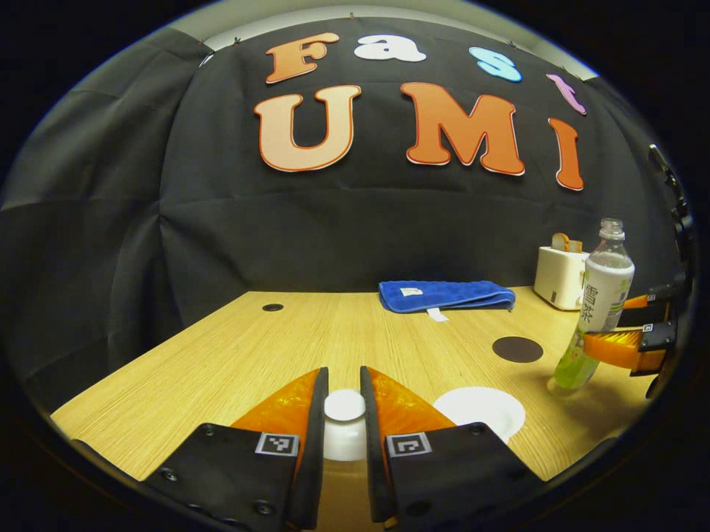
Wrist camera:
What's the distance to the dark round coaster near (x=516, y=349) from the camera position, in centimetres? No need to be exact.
~33 centimetres.
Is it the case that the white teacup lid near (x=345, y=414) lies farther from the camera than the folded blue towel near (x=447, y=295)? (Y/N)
N.
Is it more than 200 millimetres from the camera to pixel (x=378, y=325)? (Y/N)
Y.
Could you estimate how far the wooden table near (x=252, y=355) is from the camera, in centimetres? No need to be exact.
~35 centimetres.
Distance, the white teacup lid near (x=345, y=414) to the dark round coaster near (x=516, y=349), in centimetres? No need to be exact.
~39 centimetres.
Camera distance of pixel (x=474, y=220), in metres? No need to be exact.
~0.59 metres.
